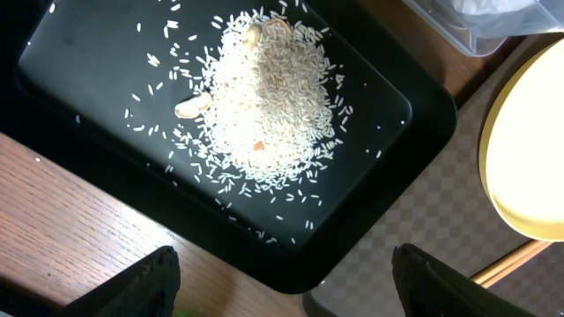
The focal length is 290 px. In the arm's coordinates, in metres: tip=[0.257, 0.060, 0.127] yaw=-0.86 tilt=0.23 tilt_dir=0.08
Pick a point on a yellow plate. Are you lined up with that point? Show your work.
Yellow plate: pixel (522, 141)
Where the gripper would land: (260, 156)
Gap right in the picture ≈ 0.226 m
Gap up in the picture ≈ 0.009 m
Picture right, in the arm's axes = (cos(yaw), sin(yaw)) = (cos(-0.86), sin(-0.86)) = (0.652, -0.758)
Picture up, in the arm's axes = (-sin(yaw), cos(yaw)) = (0.758, 0.652)
Move = gap right × picture right + gap up × picture up = 0.226 × (0.652, -0.758) + 0.009 × (0.758, 0.652) = (0.154, -0.165) m
Goal = tip + move = (0.257, 0.060) + (0.154, -0.165) = (0.411, -0.105) m
Length of the move = √(0.154² + (-0.165)²) = 0.226 m
Lined up (within 0.02 m)? 0.226 ≥ 0.02, so no
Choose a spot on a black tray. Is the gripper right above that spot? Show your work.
Black tray: pixel (81, 70)
Where the gripper would land: (260, 156)
Gap right in the picture ≈ -0.120 m
Gap up in the picture ≈ 0.063 m
Picture right, in the arm's axes = (cos(yaw), sin(yaw)) = (cos(-0.86), sin(-0.86)) = (0.652, -0.758)
Picture up, in the arm's axes = (-sin(yaw), cos(yaw)) = (0.758, 0.652)
Move = gap right × picture right + gap up × picture up = -0.120 × (0.652, -0.758) + 0.063 × (0.758, 0.652) = (-0.030, 0.132) m
Goal = tip + move = (0.257, 0.060) + (-0.030, 0.132) = (0.227, 0.192) m
Length of the move = √((-0.030)² + 0.132²) = 0.135 m
Lined up (within 0.02 m)? 0.135 ≥ 0.02, so no
